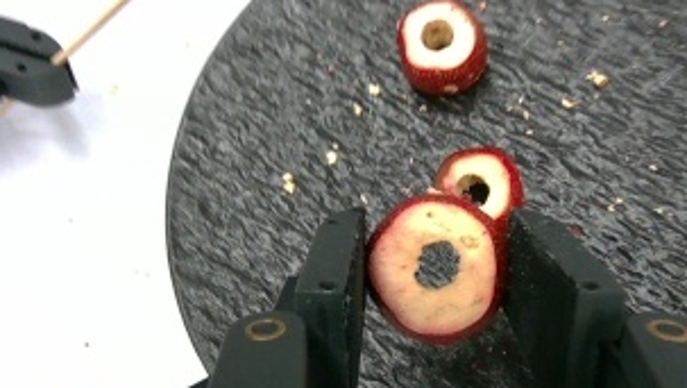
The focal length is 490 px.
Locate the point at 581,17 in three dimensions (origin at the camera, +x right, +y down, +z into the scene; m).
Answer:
(0.080, -0.060, 0.160)

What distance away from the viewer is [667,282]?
0.429 feet

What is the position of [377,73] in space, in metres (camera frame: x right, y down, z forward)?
(0.013, -0.044, 0.183)

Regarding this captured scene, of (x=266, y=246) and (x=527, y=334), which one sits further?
(x=266, y=246)

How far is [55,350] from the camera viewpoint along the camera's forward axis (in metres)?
0.21

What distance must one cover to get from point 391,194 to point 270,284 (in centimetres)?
5.2

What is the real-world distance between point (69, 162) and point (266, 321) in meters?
0.20

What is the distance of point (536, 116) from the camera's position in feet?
0.53

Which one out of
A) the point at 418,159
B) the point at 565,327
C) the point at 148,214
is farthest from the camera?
the point at 148,214

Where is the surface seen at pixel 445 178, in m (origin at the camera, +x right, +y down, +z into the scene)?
(0.031, -0.005, 0.147)

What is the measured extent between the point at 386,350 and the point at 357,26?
0.388 feet

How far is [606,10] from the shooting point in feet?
0.51

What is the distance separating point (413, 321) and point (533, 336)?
21 mm

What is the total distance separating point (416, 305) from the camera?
0.269 feet

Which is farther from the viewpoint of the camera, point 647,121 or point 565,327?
point 647,121

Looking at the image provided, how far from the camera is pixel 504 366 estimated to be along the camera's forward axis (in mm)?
140

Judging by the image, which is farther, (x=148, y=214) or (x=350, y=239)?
(x=148, y=214)

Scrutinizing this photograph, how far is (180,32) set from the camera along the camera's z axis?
23.5cm

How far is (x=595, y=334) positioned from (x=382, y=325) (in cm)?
9.8

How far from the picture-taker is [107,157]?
229 millimetres

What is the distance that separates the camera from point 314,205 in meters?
0.18

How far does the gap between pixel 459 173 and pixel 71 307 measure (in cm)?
16.9

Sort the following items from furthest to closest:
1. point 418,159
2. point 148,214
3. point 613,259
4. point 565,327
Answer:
point 148,214 → point 418,159 → point 613,259 → point 565,327
